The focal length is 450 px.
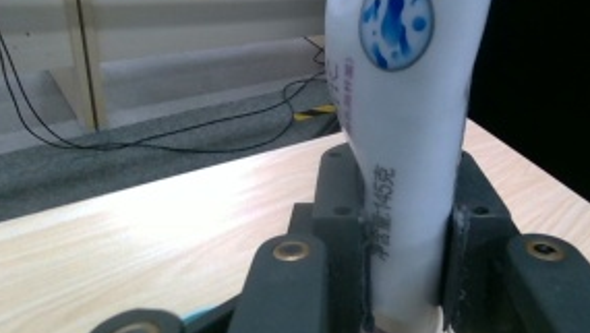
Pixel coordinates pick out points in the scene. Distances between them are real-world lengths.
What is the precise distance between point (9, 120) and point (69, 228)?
1322mm

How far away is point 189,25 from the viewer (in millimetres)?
1524

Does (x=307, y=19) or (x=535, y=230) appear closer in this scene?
(x=535, y=230)

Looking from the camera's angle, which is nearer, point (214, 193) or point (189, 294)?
point (189, 294)

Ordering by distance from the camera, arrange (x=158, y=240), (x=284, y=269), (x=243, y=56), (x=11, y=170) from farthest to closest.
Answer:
(x=243, y=56) > (x=11, y=170) > (x=158, y=240) > (x=284, y=269)

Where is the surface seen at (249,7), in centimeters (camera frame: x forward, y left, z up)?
(160.3, 15.8, 56.5)

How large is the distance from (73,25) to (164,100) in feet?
1.62

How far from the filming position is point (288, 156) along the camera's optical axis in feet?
1.68

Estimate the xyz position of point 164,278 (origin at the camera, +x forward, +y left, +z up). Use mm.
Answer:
(369, 100, -87)

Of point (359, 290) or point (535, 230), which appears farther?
point (535, 230)

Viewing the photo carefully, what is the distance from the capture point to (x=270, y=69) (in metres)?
2.10

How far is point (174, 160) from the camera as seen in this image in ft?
5.05

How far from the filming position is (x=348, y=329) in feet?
0.27

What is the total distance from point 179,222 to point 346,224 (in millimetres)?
359

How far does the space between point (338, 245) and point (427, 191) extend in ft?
0.06

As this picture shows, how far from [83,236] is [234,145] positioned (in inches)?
49.81

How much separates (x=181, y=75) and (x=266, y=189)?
1580 millimetres

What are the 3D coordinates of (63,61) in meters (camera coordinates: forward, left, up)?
(1.371, 0.662, 0.306)

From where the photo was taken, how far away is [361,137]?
0.251ft

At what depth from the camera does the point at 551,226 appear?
47.7 cm

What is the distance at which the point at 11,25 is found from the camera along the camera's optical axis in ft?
4.06

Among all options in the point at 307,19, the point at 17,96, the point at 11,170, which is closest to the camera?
the point at 11,170

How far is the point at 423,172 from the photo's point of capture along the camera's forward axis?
7.4 centimetres
